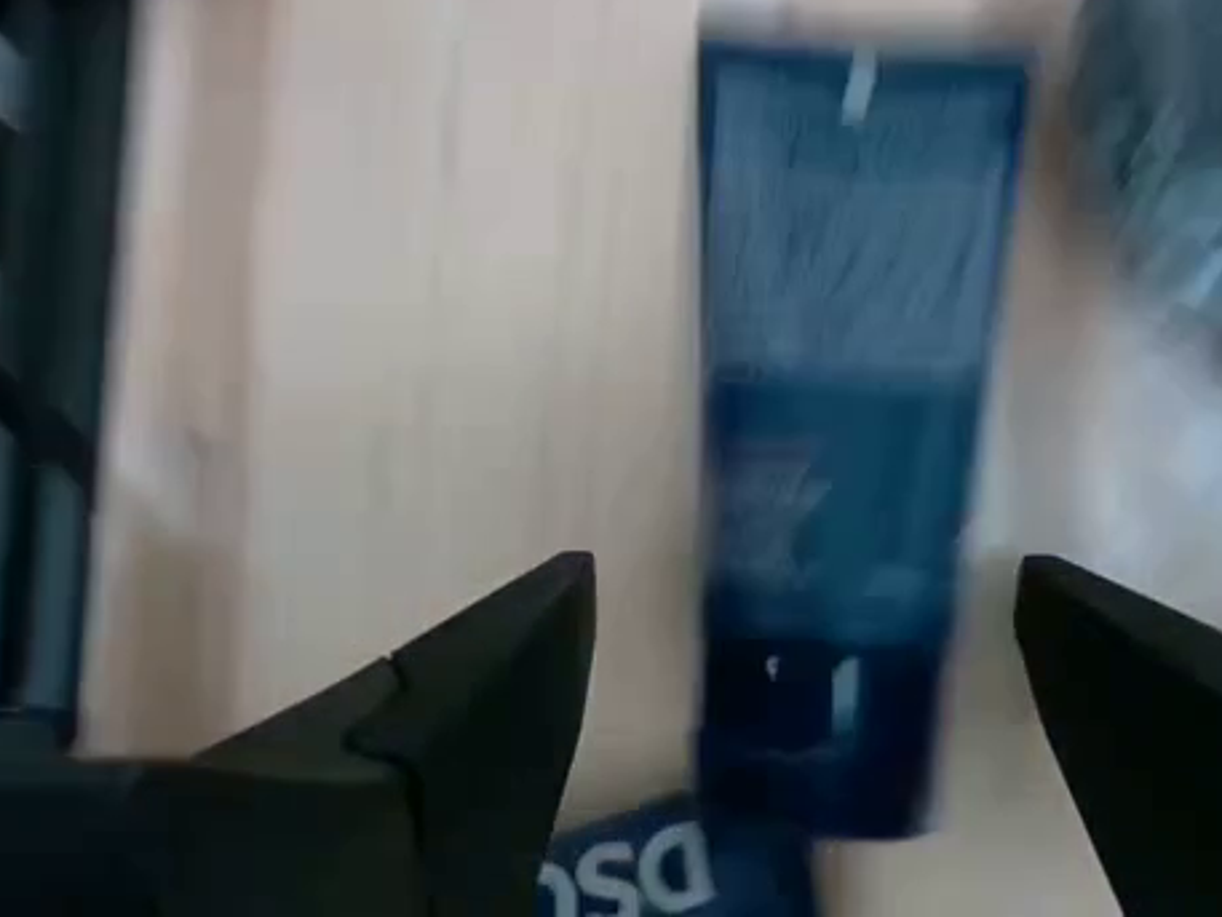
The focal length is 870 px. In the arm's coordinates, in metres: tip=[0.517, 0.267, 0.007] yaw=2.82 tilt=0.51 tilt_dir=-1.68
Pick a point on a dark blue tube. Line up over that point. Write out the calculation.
Dark blue tube: at (857, 437)
Going straight down, the gripper lands at: (810, 588)
Offset right in the picture ≈ 0.006 m
Offset up in the picture ≈ 0.018 m
Picture right, in the arm's axes = (cos(yaw), sin(yaw)) = (cos(2.82), sin(2.82)) = (-0.949, 0.316)
Picture up, in the arm's axes = (-sin(yaw), cos(yaw)) = (-0.316, -0.949)
Move = offset right × picture right + offset up × picture up = 0.006 × (-0.949, 0.316) + 0.018 × (-0.316, -0.949) = (-0.011, -0.015) m
Target = tip + move = (0.517, 0.267) + (-0.011, -0.015) = (0.506, 0.252) m
Distance to move = √((-0.011)² + (-0.015)²) = 0.019 m
Already lined up (within 0.02 m)? 0.019 < 0.02, so yes
